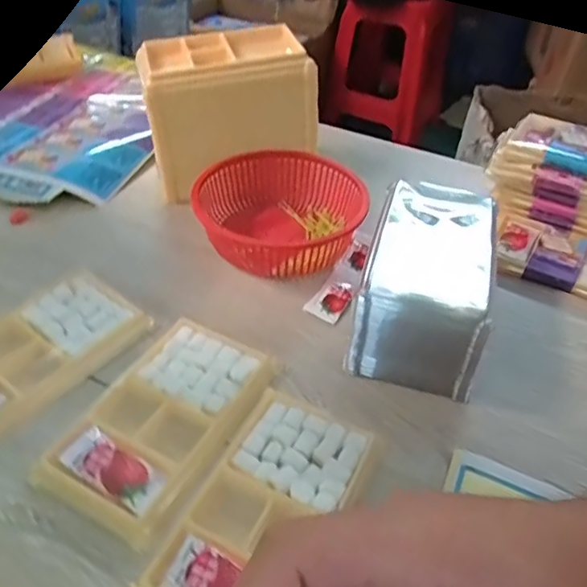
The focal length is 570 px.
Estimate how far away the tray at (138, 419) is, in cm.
33.1
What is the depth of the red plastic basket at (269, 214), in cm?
46.2
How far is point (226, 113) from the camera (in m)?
0.474
